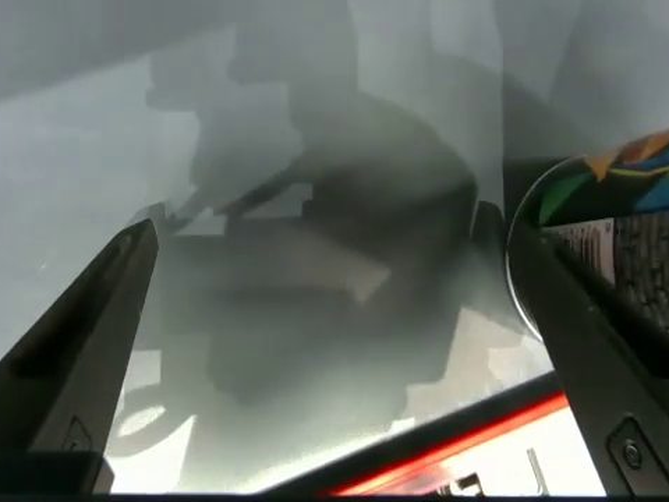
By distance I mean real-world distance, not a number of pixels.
how far pixel column 89, row 233 from pixel column 337, row 274
0.081 meters
how far pixel column 222, row 75 from pixel column 222, row 60
0.005 meters
how far pixel column 502, row 25 from pixel column 358, row 31
0.050 meters
What depth would a depth sensor at the camera report for pixel column 222, row 75?
0.141 meters
